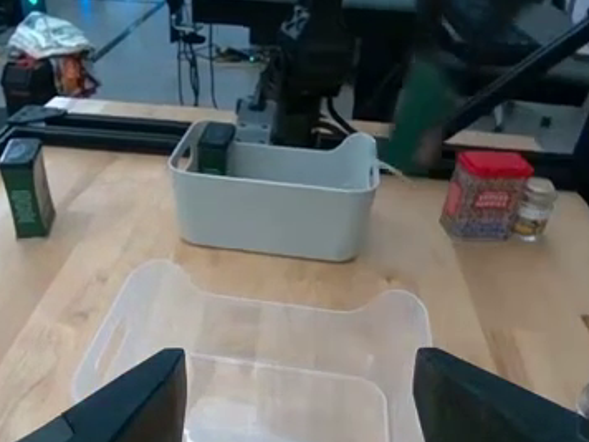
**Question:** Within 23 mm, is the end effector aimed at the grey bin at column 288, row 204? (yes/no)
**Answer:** no

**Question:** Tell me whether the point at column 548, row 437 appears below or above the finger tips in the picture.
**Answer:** below

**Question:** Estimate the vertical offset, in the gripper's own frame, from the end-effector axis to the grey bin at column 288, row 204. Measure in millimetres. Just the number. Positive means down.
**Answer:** 40

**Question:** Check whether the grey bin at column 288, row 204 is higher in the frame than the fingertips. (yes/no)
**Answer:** yes

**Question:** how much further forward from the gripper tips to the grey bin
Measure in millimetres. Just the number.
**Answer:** 382

